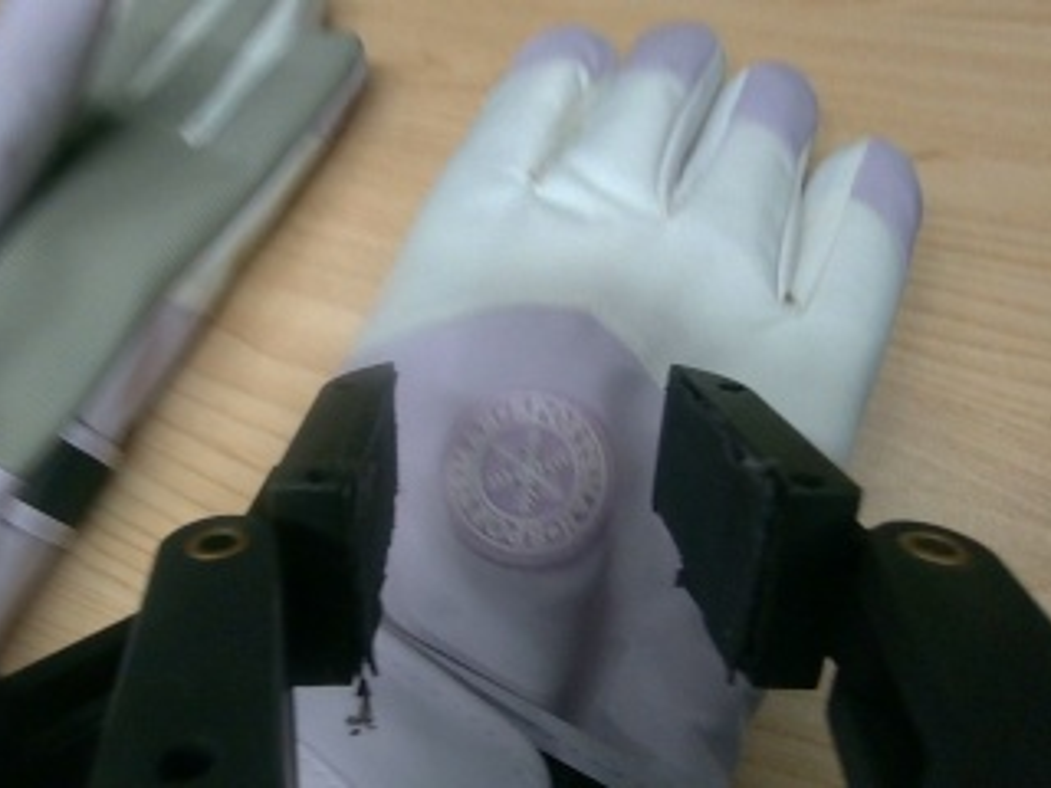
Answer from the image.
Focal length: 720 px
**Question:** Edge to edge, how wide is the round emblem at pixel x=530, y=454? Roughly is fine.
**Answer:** 3 centimetres

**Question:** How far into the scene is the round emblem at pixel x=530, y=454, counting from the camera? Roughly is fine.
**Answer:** 14 centimetres

